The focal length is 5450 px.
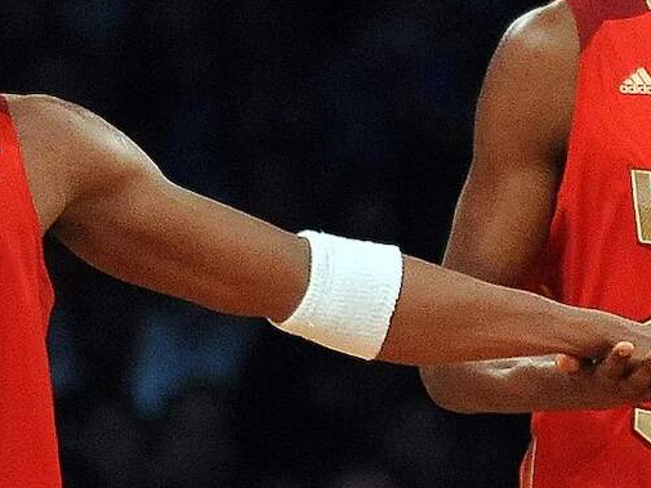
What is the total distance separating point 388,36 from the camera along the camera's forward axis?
19.7 meters

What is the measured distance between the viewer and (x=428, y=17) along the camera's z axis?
19.8 meters

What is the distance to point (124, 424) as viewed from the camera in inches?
708

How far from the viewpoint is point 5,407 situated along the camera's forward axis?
822cm

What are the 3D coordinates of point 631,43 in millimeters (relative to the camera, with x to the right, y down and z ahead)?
(530, -349, 9470)

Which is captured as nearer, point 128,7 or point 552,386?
point 552,386

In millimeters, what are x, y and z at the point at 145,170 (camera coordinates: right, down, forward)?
(-281, -114, 8473)

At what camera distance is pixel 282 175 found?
62.1 feet

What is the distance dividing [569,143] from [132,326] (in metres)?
9.51

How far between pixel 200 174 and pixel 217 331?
934mm

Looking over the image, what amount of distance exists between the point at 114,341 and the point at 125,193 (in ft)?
33.9

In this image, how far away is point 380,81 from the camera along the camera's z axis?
19630 mm

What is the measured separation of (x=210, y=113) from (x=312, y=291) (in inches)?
439

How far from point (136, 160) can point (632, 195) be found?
1.14 metres

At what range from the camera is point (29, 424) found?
8268 millimetres

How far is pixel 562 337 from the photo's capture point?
28.0 ft

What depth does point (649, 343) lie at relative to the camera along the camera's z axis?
8.49m

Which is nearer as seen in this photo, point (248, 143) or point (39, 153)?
point (39, 153)

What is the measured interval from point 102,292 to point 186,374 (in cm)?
48

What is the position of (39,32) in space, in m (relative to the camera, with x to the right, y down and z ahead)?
(-1.04, -0.77, 19.74)
